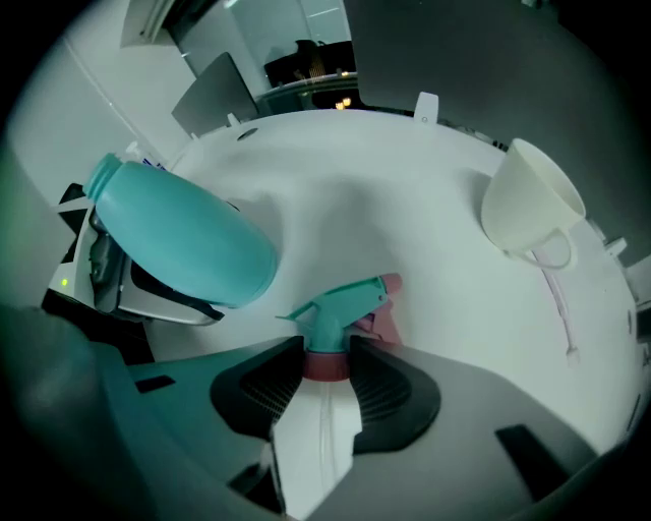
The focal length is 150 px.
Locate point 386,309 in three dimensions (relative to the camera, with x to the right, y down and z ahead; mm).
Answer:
(45, 36, 110)

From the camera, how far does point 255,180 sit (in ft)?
0.69

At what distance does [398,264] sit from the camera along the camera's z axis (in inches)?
4.74

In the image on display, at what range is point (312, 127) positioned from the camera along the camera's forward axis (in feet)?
0.82

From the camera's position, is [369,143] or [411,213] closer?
[411,213]

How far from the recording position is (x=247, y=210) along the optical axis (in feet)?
0.61

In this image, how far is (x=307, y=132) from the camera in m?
0.24

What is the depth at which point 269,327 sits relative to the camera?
122 mm

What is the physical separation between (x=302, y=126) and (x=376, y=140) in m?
0.18

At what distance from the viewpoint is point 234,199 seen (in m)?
0.21

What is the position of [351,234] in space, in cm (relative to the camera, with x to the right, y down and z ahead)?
(2.2, -2.5, 13.9)

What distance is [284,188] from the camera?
0.19 m

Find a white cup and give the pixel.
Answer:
(528, 198)

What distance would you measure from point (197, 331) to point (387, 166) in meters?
0.30

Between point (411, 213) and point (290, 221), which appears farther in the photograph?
point (290, 221)

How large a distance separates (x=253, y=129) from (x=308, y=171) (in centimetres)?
34.6

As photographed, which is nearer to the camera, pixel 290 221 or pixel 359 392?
pixel 359 392

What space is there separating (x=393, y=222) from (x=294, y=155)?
0.638 ft
